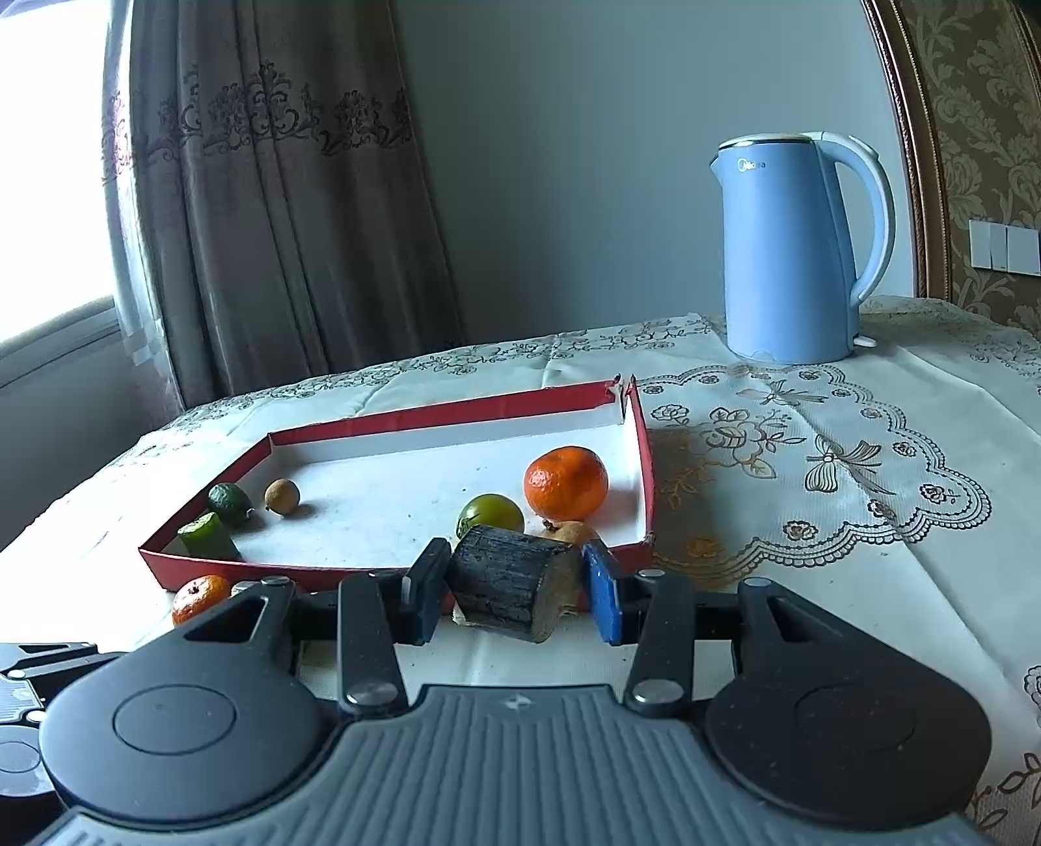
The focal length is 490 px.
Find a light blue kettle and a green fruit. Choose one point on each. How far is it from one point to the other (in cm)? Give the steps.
Light blue kettle: pixel (797, 292), depth ~ 39.3 cm
Green fruit: pixel (489, 509), depth ~ 22.9 cm
Offset across the image ~ 32.6 cm
Depth offset = 39.3 - 22.9 = 16.4 cm
Distance = sqrt(offset across the image**2 + depth offset**2) = sqrt(32.6**2 + 16.4**2) = 36.5 cm
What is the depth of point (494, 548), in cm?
12.4
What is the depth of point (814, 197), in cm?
35.4
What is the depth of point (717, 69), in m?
0.79
